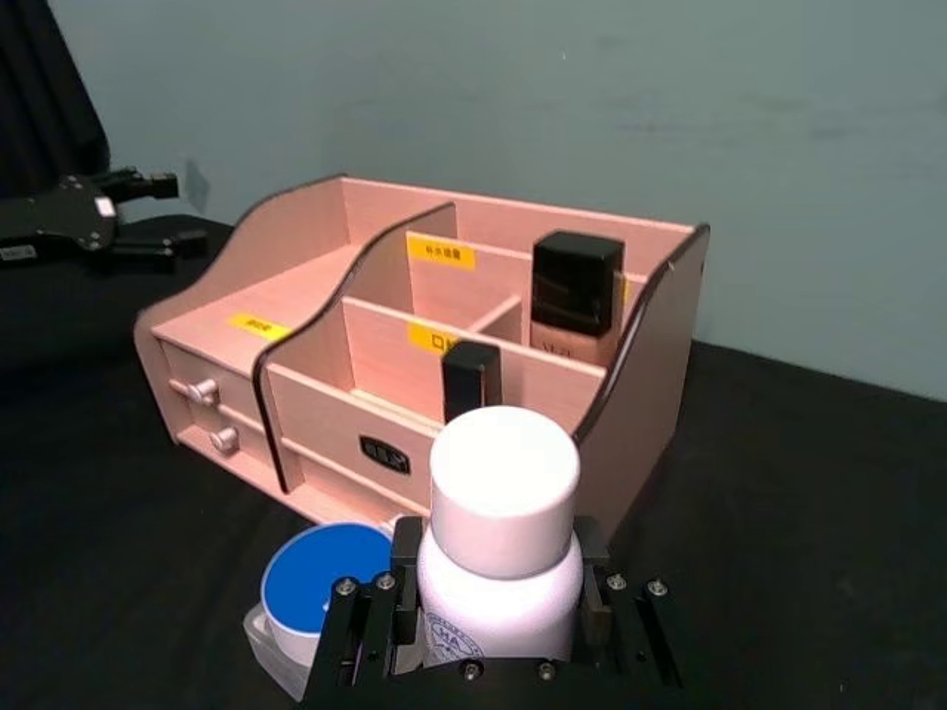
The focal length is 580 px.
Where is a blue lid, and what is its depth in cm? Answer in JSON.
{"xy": [327, 553], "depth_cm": 23.4}
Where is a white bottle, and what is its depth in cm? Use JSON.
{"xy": [497, 555], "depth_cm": 12.5}
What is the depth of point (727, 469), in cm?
34.5
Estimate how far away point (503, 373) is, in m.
0.28
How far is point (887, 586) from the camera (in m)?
0.27
